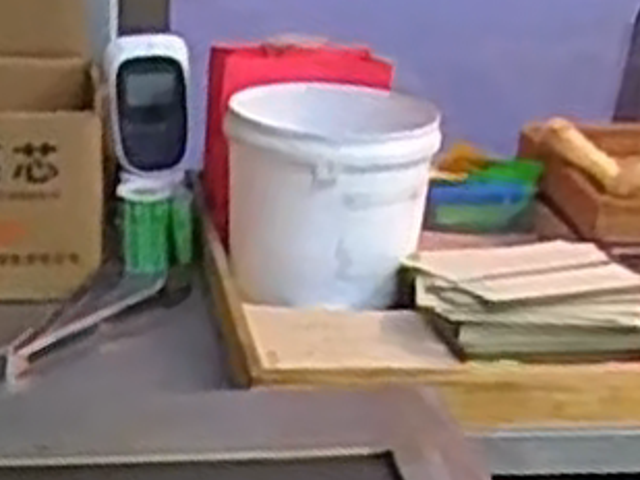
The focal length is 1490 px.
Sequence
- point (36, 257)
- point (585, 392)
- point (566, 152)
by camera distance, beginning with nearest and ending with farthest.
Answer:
point (585, 392), point (36, 257), point (566, 152)

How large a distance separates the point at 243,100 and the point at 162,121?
9.91 inches

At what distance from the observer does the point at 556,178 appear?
5.323ft

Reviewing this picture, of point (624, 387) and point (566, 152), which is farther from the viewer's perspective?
point (566, 152)

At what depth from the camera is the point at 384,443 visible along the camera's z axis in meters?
0.94

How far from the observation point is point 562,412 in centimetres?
125.1

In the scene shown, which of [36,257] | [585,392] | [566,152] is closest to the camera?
[585,392]

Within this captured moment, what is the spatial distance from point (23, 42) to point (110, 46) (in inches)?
4.44

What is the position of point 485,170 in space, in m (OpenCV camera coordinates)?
(0.178, -0.075, 1.638)

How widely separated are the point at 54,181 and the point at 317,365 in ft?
1.20

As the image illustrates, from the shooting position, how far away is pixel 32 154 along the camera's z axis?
143.6 cm

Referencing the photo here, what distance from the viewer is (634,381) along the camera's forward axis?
1.27 meters

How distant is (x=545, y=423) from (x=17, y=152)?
565 mm

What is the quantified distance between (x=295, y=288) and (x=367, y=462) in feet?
1.93

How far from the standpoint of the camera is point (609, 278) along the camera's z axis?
1381mm

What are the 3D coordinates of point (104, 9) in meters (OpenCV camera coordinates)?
(-0.250, -0.268, 1.714)

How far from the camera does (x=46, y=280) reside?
1498 mm

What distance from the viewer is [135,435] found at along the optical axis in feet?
3.10

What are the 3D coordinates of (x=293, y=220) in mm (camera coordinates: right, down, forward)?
(-26, -19, 1401)

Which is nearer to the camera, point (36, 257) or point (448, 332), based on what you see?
point (448, 332)

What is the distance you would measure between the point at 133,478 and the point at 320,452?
4.69 inches

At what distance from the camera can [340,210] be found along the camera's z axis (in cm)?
138.6
